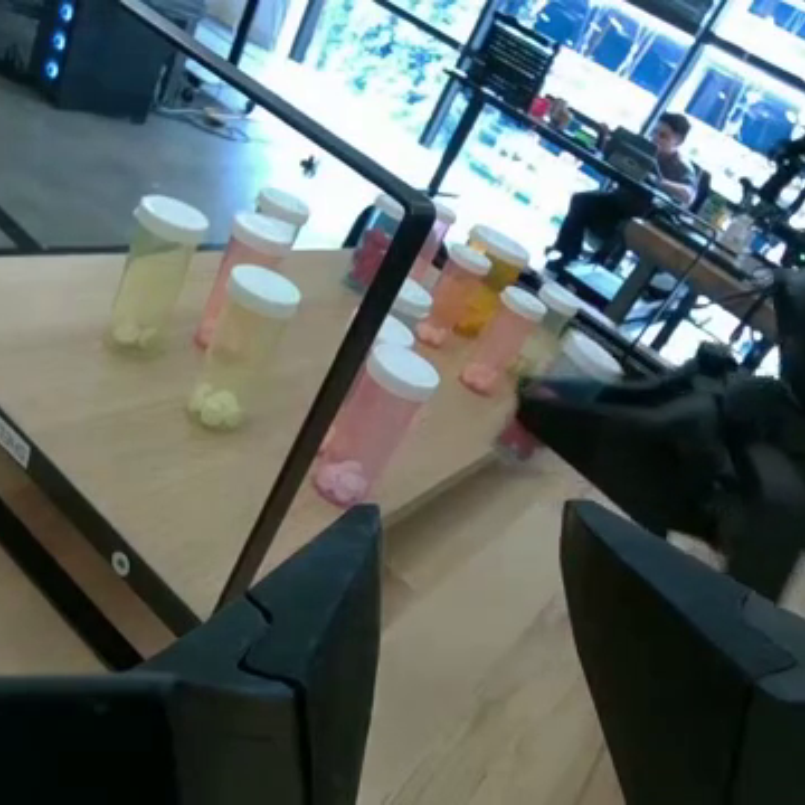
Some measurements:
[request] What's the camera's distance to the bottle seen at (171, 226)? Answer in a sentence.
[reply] The camera sees the bottle seen at (171, 226) at a depth of 28.1 cm.
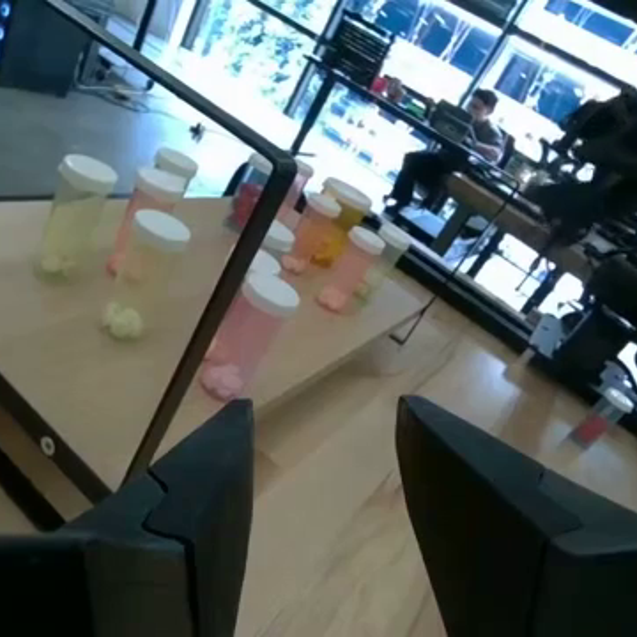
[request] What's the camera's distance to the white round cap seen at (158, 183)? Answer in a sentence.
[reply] The camera sees the white round cap seen at (158, 183) at a depth of 30.8 cm.
